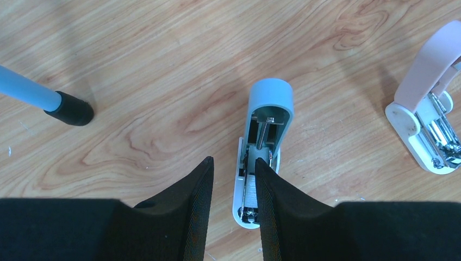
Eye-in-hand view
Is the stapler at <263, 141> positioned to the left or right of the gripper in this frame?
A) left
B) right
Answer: B
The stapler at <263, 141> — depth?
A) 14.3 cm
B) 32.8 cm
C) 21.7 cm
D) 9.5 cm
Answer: A
